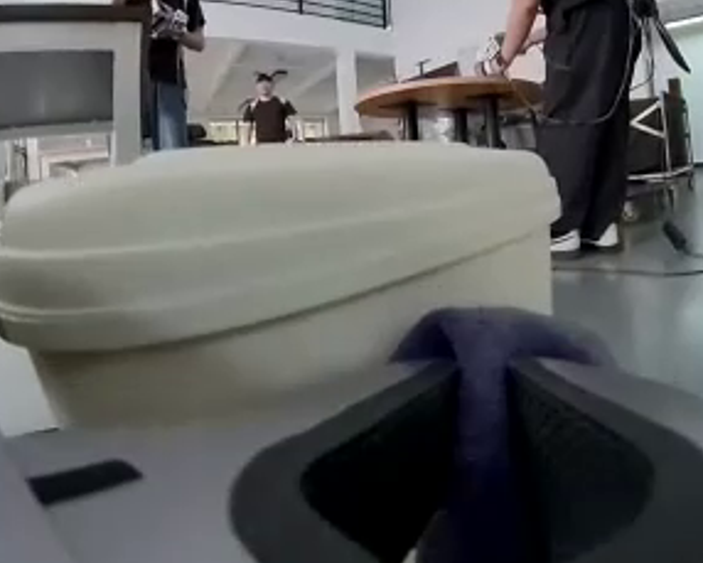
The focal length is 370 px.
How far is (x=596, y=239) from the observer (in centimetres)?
123.8

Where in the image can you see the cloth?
(483,419)

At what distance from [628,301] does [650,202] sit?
1.358m

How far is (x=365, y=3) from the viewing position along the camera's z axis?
4905mm

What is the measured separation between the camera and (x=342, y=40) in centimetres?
493.2

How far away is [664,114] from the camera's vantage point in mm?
1645

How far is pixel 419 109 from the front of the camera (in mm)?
1733

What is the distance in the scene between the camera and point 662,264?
0.957 metres

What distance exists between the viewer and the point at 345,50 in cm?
498.7

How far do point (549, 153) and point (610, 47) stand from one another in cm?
46.8

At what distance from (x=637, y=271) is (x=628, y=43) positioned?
33.86 inches

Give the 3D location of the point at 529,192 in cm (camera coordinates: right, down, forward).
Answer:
(8.2, -3.9, 15.6)

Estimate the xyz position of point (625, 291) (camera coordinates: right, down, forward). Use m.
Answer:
(0.747, 0.069, 0.864)

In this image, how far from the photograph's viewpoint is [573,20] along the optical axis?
36.17 inches

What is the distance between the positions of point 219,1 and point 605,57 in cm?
521.2
